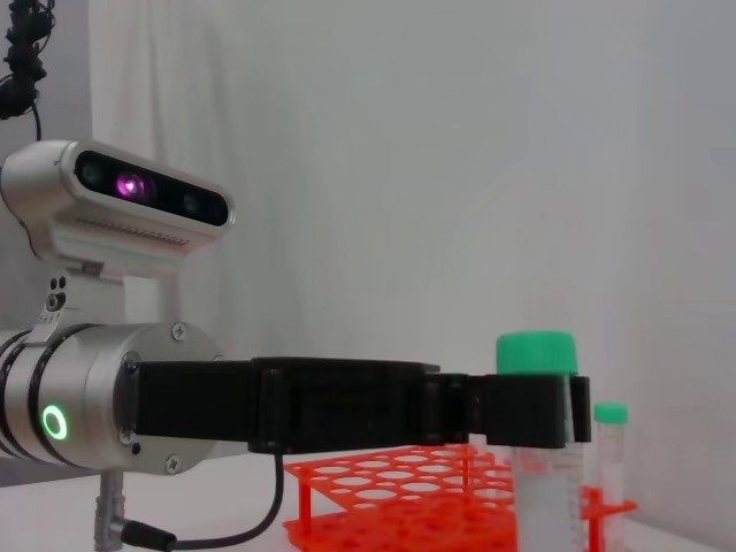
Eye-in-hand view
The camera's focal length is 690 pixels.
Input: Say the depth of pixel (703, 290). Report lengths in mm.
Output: Looks like 541 mm.
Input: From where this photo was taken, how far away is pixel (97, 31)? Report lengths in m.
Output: Around 1.251 m.
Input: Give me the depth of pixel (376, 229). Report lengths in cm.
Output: The depth is 89.5 cm.
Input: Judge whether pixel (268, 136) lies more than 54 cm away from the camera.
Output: Yep.
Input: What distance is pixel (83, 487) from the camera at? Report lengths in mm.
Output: 730 mm or so.
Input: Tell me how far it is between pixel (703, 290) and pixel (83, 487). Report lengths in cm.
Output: Looks like 62.3 cm.
